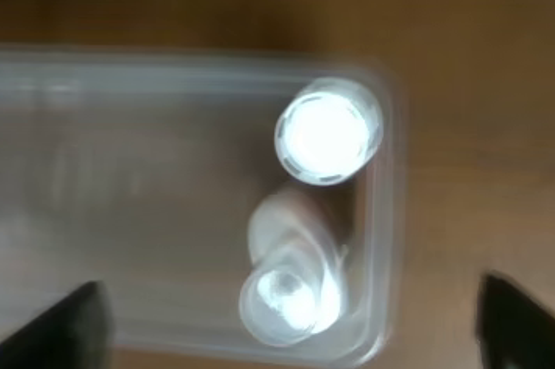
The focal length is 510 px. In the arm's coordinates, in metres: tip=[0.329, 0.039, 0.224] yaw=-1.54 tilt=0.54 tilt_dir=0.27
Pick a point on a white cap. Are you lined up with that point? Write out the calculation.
White cap: pixel (328, 133)
Going straight down, the gripper lands at: (318, 227)
Error right in the image ~ 0.007 m
Error up in the image ~ 0.042 m
Image right, in the arm's axes = (cos(yaw), sin(yaw)) = (cos(-1.54), sin(-1.54)) = (0.031, -1.000)
Image up, in the arm's axes = (-sin(yaw), cos(yaw)) = (1.000, 0.031)
Move = error right * image right + error up * image up = 0.007 * (0.031, -1.000) + 0.042 * (1.000, 0.031) = (0.042, -0.006) m
New position = tip + move = (0.329, 0.039) + (0.042, -0.006) = (0.371, 0.033) m
Distance to move = sqrt(0.042**2 + (-0.006)**2) = 0.042 m
Lined up (within 0.02 m)? 0.042 >= 0.02, so no
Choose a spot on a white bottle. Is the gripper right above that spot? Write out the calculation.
White bottle: pixel (287, 287)
Going straight down, the gripper lands at: (318, 227)
Error right in the image ~ -0.010 m
Error up in the image ~ -0.020 m
Image right, in the arm's axes = (cos(yaw), sin(yaw)) = (cos(-1.54), sin(-1.54)) = (0.031, -1.000)
Image up, in the arm's axes = (-sin(yaw), cos(yaw)) = (1.000, 0.031)
Move = error right * image right + error up * image up = -0.010 * (0.031, -1.000) + (-0.020) * (1.000, 0.031) = (-0.020, 0.009) m
New position = tip + move = (0.329, 0.039) + (-0.020, 0.009) = (0.309, 0.048) m
Distance to move = sqrt((-0.020)**2 + 0.009**2) = 0.022 m
Lined up (within 0.02 m)? 0.022 >= 0.02, so no
